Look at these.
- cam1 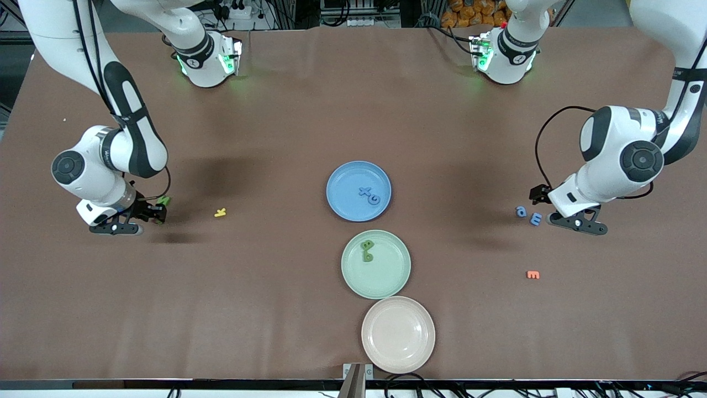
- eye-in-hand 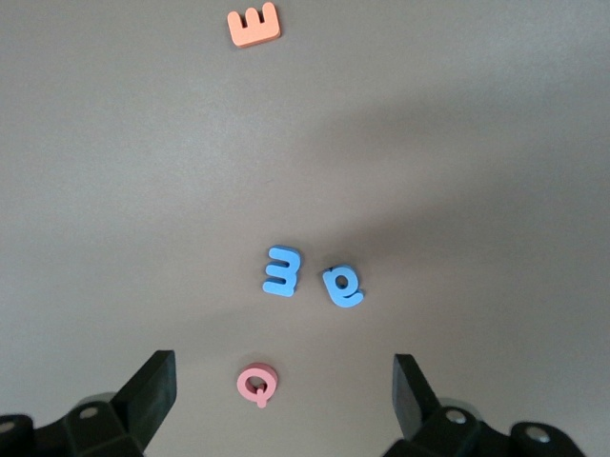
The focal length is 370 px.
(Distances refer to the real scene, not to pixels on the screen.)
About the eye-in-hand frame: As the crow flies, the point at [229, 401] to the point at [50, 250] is 19.2 cm.
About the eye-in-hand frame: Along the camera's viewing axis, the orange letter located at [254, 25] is 23.7 cm out.
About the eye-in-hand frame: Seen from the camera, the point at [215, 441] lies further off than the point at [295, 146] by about 6.9 cm.
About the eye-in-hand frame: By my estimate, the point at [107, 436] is 9.9 cm from the camera.
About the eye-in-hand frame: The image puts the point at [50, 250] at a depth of 29.2 cm.
